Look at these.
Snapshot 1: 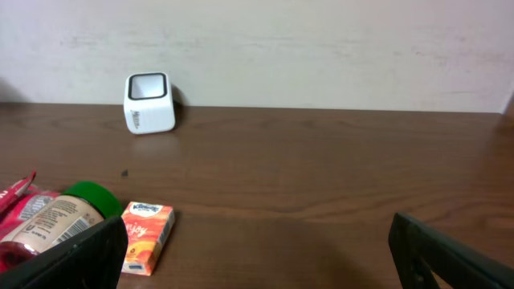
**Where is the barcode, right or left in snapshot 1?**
Left.

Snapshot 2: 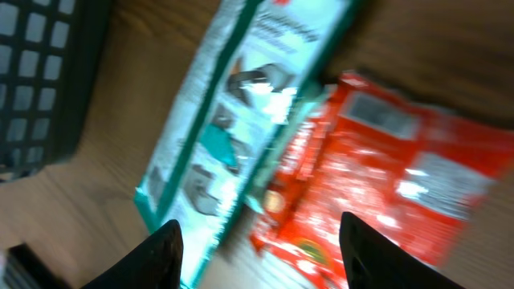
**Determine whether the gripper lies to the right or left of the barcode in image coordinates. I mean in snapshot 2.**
Left.

